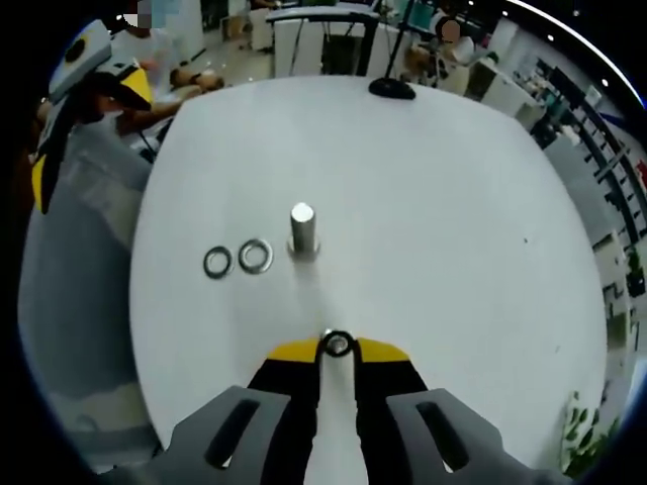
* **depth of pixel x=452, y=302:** 202 mm
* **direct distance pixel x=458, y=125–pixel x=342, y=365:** 500 mm
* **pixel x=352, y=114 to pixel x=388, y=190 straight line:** 170 mm
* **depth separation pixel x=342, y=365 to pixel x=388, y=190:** 81 mm
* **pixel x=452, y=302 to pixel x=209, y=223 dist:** 280 mm
